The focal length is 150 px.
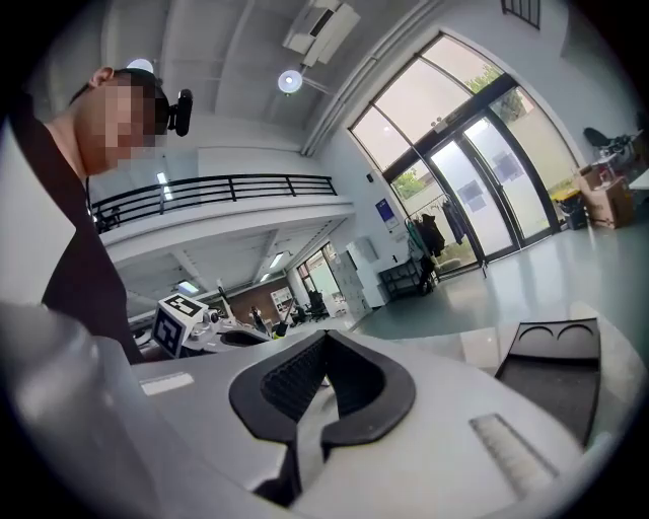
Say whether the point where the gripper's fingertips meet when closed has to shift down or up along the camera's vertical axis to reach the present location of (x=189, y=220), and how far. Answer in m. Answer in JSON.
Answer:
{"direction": "up", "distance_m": 0.575}

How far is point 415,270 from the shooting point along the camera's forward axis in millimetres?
2925

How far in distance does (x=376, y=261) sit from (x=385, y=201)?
4.572 feet

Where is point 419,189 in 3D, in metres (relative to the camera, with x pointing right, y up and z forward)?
(1.946, 1.387, 2.792)

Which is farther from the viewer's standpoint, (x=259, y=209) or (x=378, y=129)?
(x=378, y=129)

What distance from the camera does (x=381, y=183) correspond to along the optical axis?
122.09 inches

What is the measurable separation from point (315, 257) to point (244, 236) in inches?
129.95

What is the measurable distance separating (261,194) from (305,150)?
221.5 cm

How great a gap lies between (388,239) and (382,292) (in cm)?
120.8

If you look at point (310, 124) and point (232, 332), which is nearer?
point (232, 332)

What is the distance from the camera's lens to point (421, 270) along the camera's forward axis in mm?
2797

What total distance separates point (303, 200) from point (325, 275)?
11.082 feet

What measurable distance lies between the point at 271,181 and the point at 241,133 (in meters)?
1.94

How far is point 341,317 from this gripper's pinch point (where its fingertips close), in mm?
4794

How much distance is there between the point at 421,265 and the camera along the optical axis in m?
2.76

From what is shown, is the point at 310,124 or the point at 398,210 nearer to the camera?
the point at 398,210

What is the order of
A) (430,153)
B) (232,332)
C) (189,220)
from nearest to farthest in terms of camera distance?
(232,332), (189,220), (430,153)

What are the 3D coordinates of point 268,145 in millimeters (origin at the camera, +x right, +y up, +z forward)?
(-1579, 2948, 3453)

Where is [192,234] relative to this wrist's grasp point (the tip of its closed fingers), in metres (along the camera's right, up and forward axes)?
(-2.027, 0.358, 1.753)

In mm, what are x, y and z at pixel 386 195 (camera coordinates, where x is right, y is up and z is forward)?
(1304, 1301, 3080)

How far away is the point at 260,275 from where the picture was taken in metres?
5.31

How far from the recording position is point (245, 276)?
17.623 feet

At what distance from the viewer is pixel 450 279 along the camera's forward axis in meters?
2.55

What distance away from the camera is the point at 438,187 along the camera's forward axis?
247.9cm

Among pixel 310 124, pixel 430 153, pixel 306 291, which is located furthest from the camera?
pixel 306 291

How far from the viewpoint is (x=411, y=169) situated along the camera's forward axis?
2.79 metres

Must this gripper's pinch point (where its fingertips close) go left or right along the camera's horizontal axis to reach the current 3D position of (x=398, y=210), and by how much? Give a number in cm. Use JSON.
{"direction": "right", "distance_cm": 150.5}
